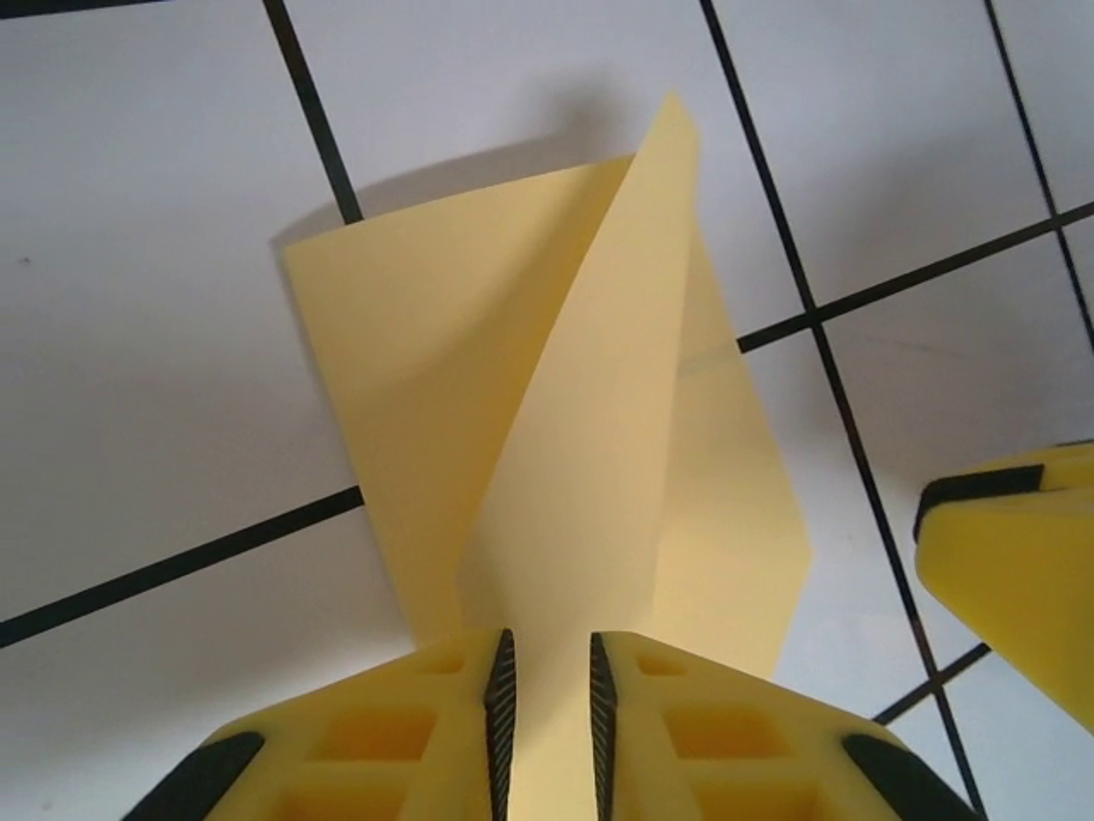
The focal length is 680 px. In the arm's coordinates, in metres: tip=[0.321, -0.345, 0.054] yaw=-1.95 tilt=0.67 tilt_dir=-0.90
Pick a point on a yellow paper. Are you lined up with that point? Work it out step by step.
Yellow paper: pixel (564, 452)
Spot straight below the gripper: (502, 628)
Gap right in the picture ≈ 0.012 m
Gap up in the picture ≈ 0.030 m
Picture right, in the arm's axes = (cos(yaw), sin(yaw)) = (cos(-1.95), sin(-1.95)) = (-0.370, -0.929)
Picture up, in the arm's axes = (-sin(yaw), cos(yaw)) = (0.929, -0.370)
Move = gap right × picture right + gap up × picture up = 0.012 × (-0.370, -0.929) + 0.030 × (0.929, -0.370) = (0.023, -0.022) m
Target = tip + move = (0.321, -0.345) + (0.023, -0.022) = (0.344, -0.367) m
Distance to move = √(0.023² + (-0.022)²) = 0.032 m
Lined up (within 0.02 m)? 0.032 ≥ 0.02, so no
